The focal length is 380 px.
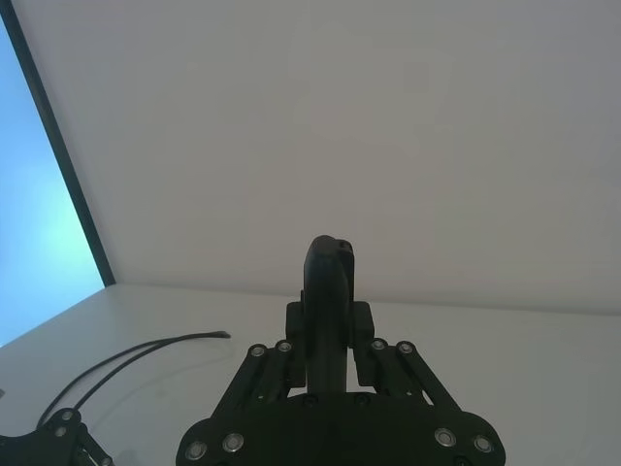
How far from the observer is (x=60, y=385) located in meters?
0.489

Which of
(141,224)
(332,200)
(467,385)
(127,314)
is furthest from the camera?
(141,224)

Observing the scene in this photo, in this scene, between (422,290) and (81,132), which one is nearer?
(422,290)

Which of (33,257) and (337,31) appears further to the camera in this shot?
(33,257)

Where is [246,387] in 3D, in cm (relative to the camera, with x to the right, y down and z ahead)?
(-2.1, 5.0, 12.4)

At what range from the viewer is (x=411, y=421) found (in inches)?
3.98

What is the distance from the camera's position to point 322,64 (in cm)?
50.0

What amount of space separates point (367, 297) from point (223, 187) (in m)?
0.300

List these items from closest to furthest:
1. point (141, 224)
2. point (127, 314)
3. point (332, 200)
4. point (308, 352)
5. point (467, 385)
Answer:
point (308, 352)
point (467, 385)
point (332, 200)
point (127, 314)
point (141, 224)

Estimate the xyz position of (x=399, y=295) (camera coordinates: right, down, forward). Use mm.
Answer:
(137, 99, 603)

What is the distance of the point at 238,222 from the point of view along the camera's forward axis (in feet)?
2.157

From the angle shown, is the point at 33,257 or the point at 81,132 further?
the point at 33,257

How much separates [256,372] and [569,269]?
1.663 feet

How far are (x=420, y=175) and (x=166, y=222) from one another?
0.472 m

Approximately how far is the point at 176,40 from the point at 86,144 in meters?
0.293

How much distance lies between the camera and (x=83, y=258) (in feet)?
2.751

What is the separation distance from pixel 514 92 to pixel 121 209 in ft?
2.278

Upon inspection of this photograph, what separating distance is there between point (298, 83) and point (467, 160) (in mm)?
248

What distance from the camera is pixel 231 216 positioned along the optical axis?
2.158 feet

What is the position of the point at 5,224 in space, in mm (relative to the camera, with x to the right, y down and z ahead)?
(-622, -17, 765)

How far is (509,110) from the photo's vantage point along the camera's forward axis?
0.448 m

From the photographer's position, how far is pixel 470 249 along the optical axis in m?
0.532

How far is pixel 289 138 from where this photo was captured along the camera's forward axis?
0.561 meters
